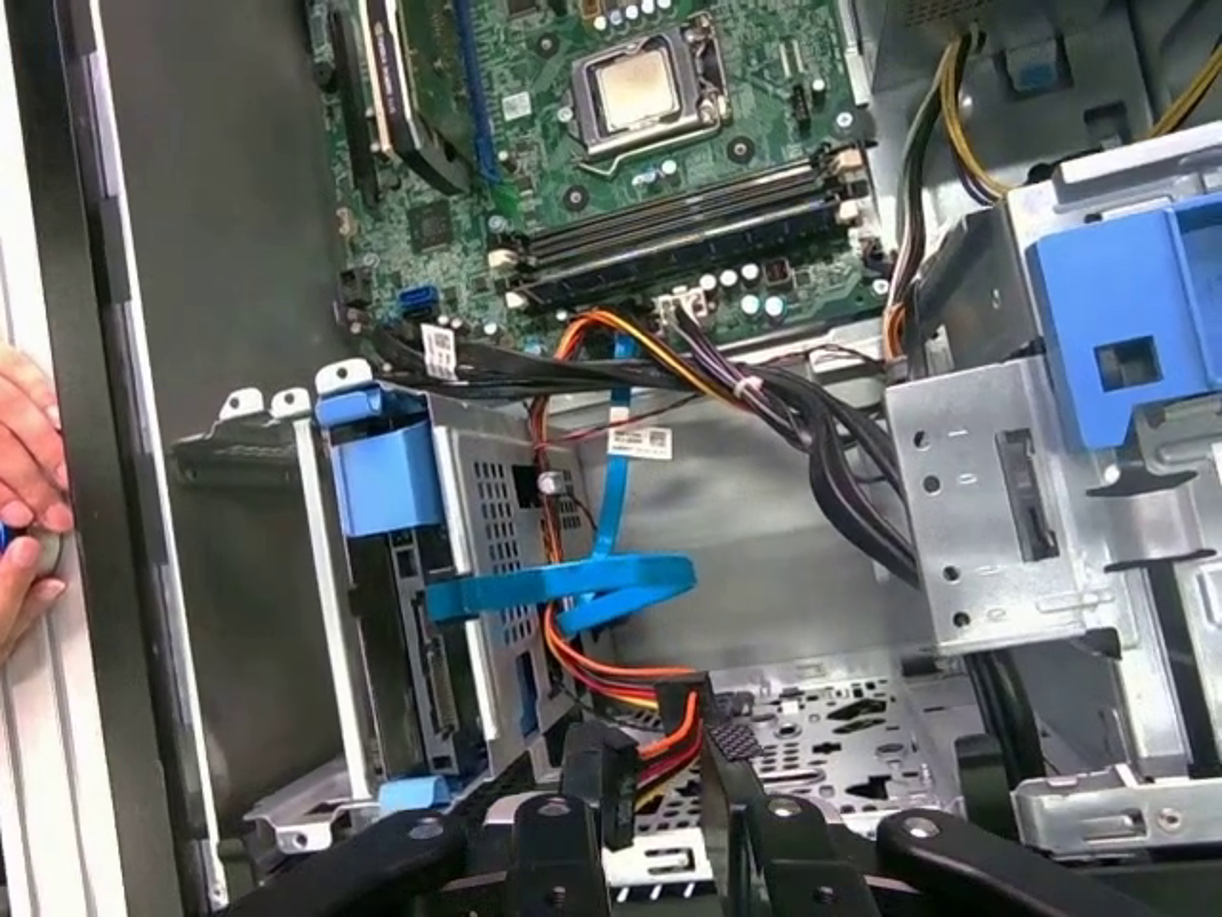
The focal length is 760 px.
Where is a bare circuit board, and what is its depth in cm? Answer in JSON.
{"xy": [545, 161], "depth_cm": 34.8}
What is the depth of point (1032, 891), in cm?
9.5
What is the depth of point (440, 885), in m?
0.107
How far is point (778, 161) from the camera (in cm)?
32.1
